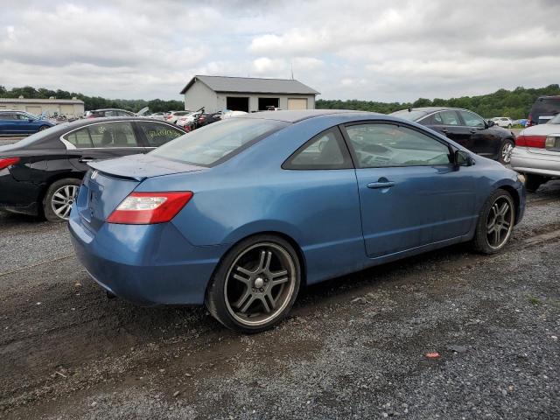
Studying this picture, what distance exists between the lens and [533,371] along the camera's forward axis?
104 inches

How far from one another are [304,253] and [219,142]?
3.60ft

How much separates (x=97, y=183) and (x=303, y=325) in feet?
5.69

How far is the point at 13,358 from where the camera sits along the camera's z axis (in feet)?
9.40

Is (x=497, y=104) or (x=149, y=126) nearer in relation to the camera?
(x=149, y=126)

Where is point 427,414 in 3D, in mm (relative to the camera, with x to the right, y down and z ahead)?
(737, 1021, 2297)

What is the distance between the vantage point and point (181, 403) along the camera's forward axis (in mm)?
2416

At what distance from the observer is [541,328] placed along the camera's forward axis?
10.4ft

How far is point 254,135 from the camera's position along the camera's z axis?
3400 mm

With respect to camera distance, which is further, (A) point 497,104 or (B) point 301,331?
(A) point 497,104

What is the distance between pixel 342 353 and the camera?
2.89 meters

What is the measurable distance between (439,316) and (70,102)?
86.7 m

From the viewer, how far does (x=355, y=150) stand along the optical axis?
3631 mm

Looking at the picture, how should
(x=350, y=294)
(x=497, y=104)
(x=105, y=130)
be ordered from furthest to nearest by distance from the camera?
1. (x=497, y=104)
2. (x=105, y=130)
3. (x=350, y=294)

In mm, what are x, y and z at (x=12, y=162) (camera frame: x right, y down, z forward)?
(-3372, -602, 5797)

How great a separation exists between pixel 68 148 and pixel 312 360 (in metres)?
5.00

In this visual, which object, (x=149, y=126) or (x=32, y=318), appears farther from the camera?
(x=149, y=126)

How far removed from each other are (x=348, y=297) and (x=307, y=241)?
32.0 inches

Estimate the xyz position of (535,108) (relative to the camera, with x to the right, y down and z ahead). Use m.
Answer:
(7.98, -3.15, 14.33)

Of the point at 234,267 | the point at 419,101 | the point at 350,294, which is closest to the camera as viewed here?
the point at 234,267

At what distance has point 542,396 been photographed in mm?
2416

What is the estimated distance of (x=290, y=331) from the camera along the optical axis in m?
3.20

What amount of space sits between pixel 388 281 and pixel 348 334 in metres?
1.10
